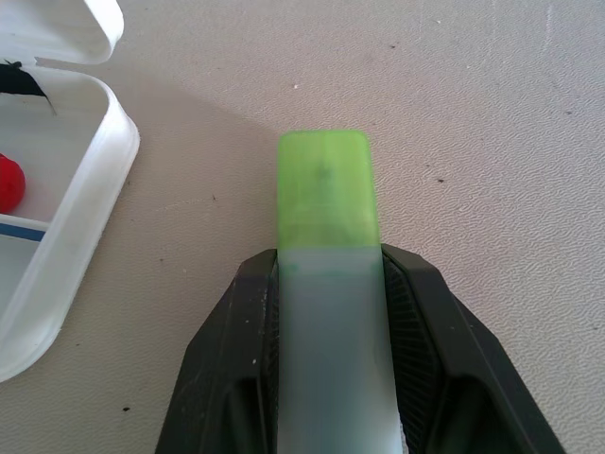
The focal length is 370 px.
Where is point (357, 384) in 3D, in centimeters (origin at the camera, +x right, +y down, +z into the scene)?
(1.2, 3.3, 7.7)

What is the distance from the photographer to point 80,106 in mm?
123

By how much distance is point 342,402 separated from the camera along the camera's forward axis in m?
0.08

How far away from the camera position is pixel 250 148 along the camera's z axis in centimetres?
12.3

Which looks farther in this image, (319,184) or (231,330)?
(319,184)

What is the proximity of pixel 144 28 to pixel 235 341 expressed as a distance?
0.456ft

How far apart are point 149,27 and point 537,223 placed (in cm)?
15.7

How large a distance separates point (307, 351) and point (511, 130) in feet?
0.33

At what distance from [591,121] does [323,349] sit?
0.12 metres

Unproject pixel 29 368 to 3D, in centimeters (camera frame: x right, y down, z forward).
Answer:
(-7.1, 3.8, 9.6)

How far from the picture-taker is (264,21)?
147 millimetres

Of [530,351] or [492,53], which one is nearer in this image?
[530,351]

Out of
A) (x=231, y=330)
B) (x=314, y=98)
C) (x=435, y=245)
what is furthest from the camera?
(x=314, y=98)

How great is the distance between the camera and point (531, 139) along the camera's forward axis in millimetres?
123

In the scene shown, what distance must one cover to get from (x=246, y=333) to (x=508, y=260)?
0.268 feet

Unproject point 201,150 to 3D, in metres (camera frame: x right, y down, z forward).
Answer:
(-0.033, -0.025, 0.123)

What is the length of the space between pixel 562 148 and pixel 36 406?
0.17 metres

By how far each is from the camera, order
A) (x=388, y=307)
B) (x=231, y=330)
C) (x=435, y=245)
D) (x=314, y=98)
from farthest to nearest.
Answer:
(x=314, y=98), (x=435, y=245), (x=388, y=307), (x=231, y=330)

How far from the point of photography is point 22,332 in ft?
0.28

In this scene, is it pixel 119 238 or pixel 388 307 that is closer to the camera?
pixel 388 307

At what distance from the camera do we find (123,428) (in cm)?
9.0

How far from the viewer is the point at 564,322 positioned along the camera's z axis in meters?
0.10

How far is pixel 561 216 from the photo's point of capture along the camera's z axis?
0.11m
